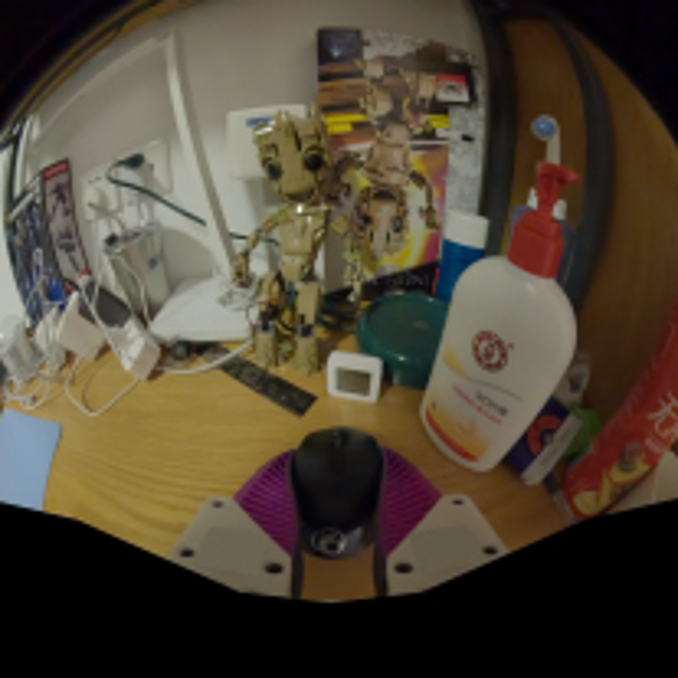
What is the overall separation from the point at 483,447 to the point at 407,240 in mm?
243

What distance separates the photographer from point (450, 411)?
176mm

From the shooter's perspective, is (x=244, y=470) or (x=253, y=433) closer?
(x=244, y=470)

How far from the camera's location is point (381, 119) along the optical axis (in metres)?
0.227

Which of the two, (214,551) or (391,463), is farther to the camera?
(391,463)

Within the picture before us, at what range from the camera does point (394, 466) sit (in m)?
0.136

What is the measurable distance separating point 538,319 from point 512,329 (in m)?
0.015

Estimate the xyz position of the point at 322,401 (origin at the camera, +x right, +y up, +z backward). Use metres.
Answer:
(-0.014, -0.054, -0.244)

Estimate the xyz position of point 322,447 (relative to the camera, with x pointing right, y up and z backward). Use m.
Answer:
(-0.008, -0.054, -0.138)

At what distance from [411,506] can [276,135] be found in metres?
0.270

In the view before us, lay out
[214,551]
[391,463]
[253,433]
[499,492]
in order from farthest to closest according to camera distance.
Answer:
[253,433] > [499,492] > [391,463] > [214,551]

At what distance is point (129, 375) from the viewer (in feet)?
0.861

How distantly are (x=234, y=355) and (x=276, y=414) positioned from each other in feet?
0.296

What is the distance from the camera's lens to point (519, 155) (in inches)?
10.21

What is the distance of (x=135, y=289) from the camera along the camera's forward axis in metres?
0.297

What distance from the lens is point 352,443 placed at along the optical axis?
0.460 feet

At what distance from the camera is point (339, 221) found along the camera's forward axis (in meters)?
0.258

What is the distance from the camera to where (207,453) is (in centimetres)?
19.9

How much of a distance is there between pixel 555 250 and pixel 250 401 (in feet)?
0.814

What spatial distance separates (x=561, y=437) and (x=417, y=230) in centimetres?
26.5

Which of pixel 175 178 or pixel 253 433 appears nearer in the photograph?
pixel 253 433

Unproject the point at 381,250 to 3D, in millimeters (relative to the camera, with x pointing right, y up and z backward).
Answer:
(50, 104, -324)

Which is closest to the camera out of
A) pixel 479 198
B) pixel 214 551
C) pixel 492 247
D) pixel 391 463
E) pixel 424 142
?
pixel 214 551
